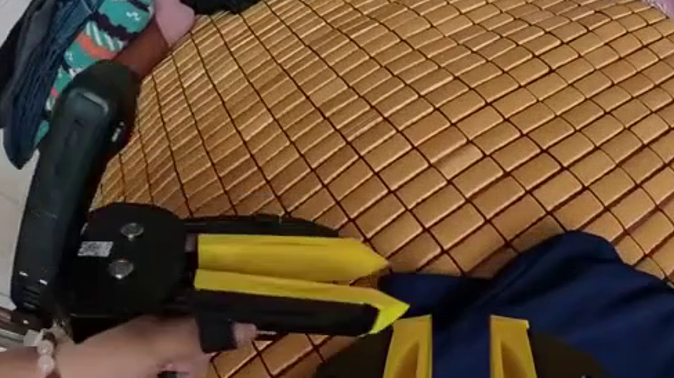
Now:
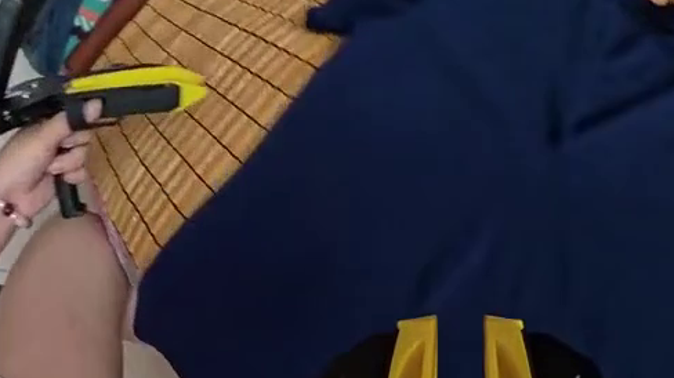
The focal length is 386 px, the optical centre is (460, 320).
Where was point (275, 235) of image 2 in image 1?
out of view
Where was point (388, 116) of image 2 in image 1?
out of view
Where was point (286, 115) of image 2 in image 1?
out of view
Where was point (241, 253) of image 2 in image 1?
out of view
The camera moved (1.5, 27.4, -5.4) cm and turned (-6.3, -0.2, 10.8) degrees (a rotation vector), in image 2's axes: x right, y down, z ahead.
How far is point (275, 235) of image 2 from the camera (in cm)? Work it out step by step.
In image 1: out of view, so can't triangulate
Depth ≈ 29.3 cm
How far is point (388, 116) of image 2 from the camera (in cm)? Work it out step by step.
In image 1: out of view, so can't triangulate
Depth ≈ 29.4 cm
